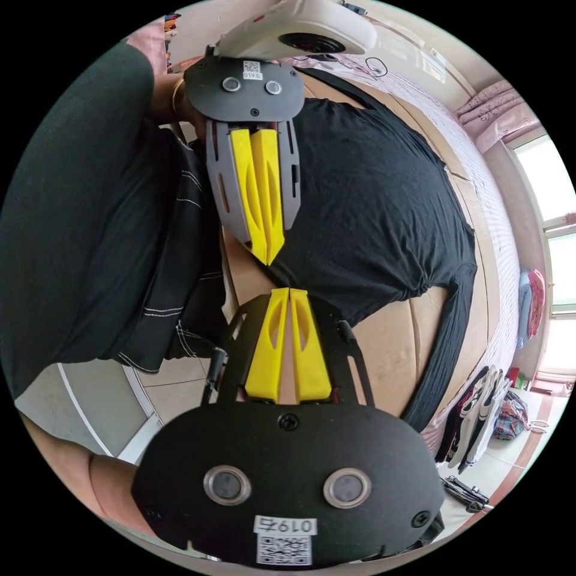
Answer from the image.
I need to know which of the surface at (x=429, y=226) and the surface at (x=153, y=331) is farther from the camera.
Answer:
The surface at (x=429, y=226)
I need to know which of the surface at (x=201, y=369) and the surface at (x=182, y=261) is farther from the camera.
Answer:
The surface at (x=201, y=369)
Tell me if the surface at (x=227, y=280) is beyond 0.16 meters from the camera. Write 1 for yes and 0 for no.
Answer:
1
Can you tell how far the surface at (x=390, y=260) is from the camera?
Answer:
About 0.241 meters
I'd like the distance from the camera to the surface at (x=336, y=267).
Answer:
About 0.227 meters
